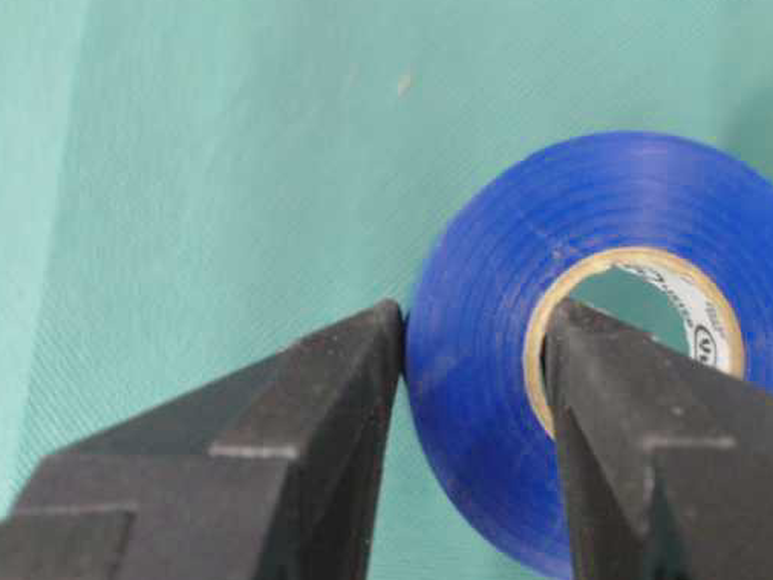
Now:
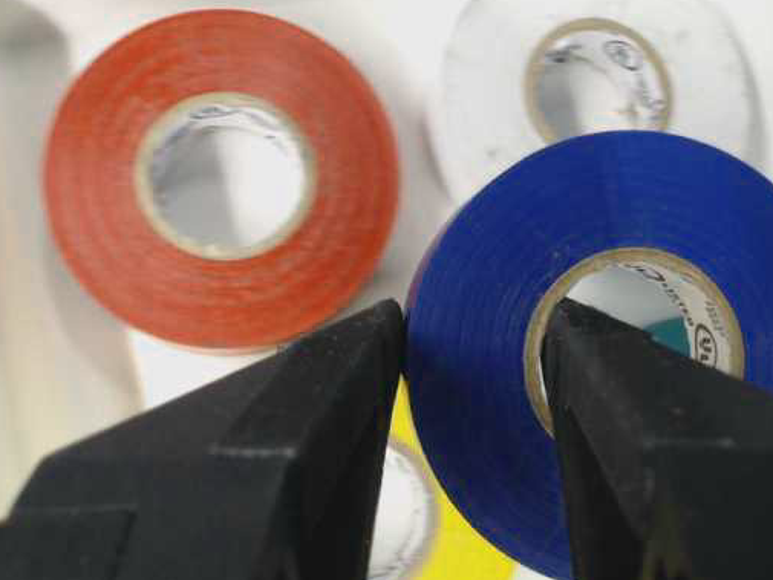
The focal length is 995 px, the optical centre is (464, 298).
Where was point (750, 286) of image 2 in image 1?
moved
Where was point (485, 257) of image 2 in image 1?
moved
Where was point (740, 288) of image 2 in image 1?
moved
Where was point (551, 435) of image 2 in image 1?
moved
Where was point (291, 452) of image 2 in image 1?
on the gripper
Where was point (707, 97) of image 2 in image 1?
out of view
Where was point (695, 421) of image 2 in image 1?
on the gripper
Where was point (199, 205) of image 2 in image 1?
out of view
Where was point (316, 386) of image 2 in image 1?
on the gripper
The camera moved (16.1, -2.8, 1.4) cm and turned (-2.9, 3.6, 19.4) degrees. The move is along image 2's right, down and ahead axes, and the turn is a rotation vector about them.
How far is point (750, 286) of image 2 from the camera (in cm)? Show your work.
In image 1: it moved, so can't triangulate
Depth ≈ 14.8 cm
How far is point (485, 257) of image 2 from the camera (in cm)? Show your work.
In image 1: it moved, so can't triangulate
Depth ≈ 14.8 cm
